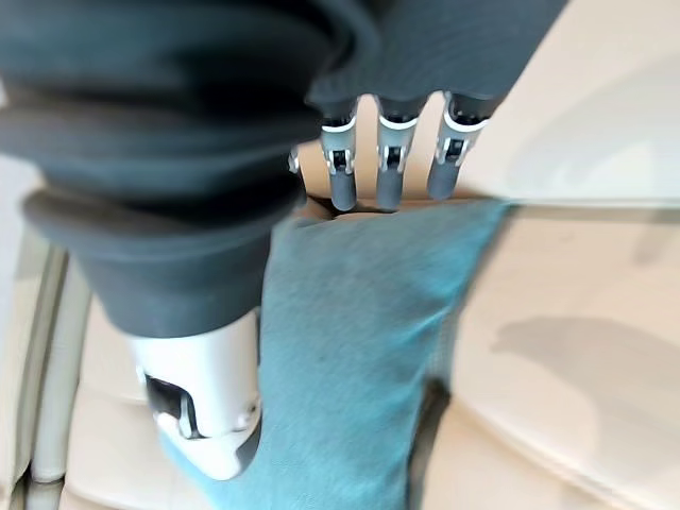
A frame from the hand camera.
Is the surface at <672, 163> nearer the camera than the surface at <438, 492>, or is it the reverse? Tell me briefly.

the surface at <672, 163>

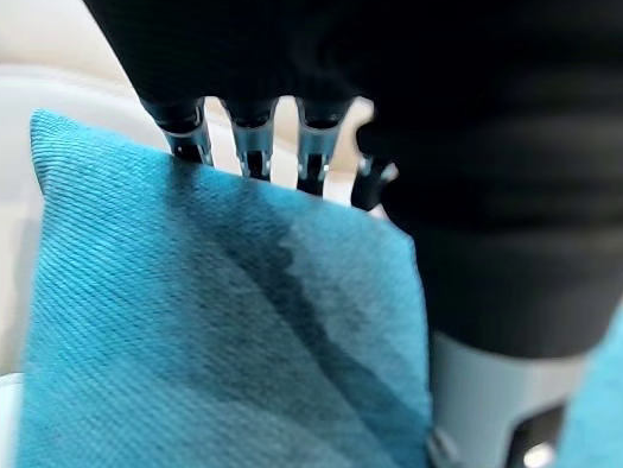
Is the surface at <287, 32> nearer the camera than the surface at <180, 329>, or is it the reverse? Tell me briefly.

the surface at <287, 32>

